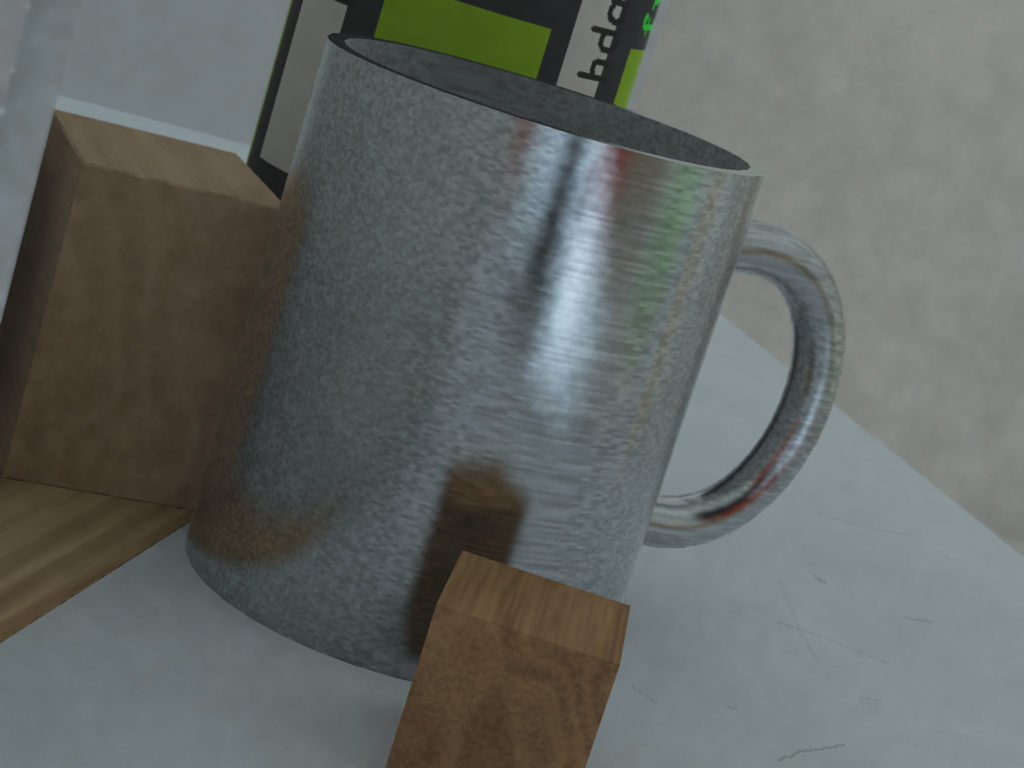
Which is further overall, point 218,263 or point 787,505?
point 787,505

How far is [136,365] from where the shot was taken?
1.204 feet

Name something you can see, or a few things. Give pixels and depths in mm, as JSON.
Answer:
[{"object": "block", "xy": [510, 672], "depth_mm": 291}]

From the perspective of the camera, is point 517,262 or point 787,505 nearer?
point 517,262

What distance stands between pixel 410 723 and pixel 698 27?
3.074 m

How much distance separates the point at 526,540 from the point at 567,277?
44mm

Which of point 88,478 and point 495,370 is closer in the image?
point 495,370

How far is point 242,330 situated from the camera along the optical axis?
371mm

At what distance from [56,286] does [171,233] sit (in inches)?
0.87

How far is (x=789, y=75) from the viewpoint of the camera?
3281 millimetres

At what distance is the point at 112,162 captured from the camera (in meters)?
0.360

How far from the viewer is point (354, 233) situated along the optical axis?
325mm

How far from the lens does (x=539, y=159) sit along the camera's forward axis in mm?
313

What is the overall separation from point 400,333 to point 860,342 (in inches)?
121.18

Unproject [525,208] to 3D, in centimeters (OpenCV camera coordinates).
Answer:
(0.2, -2.7, 31.5)

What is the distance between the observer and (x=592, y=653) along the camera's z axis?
290 millimetres

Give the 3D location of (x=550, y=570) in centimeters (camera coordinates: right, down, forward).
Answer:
(0.6, 3.1, 33.5)

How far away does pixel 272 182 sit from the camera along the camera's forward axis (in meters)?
0.428
